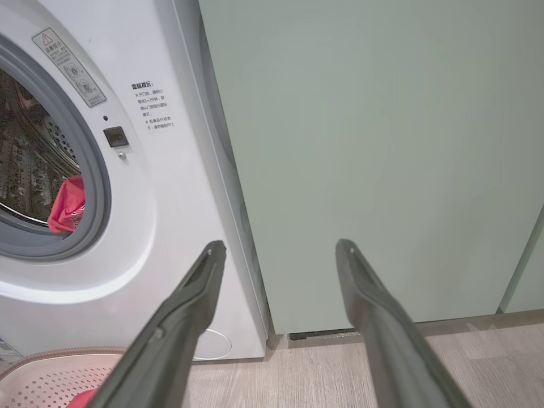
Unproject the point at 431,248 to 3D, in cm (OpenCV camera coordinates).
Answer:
(24.8, 6.9, 41.9)

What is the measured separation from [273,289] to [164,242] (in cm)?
19.4

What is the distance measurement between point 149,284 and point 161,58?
0.332 meters

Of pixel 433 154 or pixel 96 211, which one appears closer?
pixel 433 154

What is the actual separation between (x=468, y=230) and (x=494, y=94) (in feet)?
0.628

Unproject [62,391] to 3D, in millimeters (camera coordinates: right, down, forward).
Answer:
(-424, 377, 522)

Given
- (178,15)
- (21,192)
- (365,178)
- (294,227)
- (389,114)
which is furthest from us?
(21,192)

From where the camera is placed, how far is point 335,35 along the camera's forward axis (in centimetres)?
28.7

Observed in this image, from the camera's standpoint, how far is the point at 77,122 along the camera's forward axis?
0.342m

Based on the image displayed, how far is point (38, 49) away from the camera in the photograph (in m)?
0.305

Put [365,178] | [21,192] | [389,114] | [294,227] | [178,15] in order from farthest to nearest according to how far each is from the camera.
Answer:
[21,192] > [294,227] > [365,178] > [389,114] > [178,15]

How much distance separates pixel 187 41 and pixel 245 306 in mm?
390

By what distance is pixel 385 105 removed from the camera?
31.8 centimetres

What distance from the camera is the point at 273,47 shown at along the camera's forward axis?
29.4cm

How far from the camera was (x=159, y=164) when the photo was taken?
34.3 cm

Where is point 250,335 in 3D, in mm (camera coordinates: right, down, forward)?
(-41, 253, 516)

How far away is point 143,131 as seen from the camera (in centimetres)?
32.4

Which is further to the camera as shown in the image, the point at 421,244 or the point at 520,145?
the point at 421,244

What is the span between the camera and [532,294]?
0.468m

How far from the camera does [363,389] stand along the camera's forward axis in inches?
19.53

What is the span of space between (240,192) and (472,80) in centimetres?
30.3

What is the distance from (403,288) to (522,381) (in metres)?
0.301

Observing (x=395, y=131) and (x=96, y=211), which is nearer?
(x=395, y=131)
